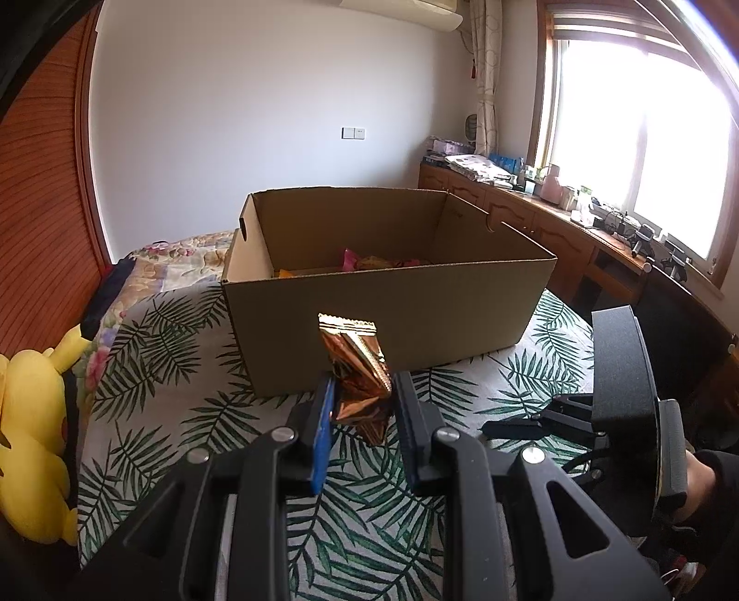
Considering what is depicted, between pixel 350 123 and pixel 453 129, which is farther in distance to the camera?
pixel 453 129

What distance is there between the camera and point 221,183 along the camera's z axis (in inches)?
64.42

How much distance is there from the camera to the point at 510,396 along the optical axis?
0.25m

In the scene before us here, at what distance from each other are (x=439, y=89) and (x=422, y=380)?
2382mm

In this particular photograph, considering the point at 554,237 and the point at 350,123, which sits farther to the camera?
the point at 350,123

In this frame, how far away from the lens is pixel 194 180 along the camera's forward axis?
1530mm

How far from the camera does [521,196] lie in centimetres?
137.2

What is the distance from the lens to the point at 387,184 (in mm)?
2114

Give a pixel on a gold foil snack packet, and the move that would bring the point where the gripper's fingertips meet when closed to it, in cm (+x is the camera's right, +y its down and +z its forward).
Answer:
(356,365), offset (-0.4, -1.0, -1.5)

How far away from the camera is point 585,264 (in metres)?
1.02

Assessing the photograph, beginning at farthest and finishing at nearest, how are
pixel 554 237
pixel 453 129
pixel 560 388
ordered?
pixel 453 129 → pixel 554 237 → pixel 560 388

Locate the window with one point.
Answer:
(604, 131)

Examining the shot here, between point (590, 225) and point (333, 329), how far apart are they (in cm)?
153.1

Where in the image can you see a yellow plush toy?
(33, 439)

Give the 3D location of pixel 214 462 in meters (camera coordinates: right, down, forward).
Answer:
(-0.044, 0.045, 0.064)

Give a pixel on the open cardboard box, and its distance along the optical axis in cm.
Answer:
[388,305], 20.5 cm

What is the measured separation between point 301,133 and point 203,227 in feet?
3.16

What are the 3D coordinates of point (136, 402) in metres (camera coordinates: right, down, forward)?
(-0.228, 0.094, 0.197)

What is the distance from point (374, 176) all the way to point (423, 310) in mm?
2081

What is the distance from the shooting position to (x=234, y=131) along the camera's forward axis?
1459mm

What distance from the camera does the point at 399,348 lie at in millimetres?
241
